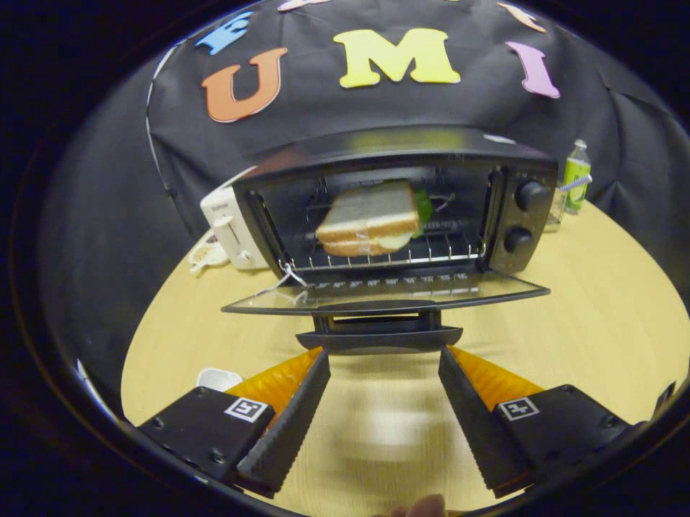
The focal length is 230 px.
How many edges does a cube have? Twelve
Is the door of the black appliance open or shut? Open
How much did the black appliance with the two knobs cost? Can't tell from the photo.
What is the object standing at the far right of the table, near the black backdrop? It is a bottle with a green label.
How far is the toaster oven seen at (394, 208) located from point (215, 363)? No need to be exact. 31 centimetres
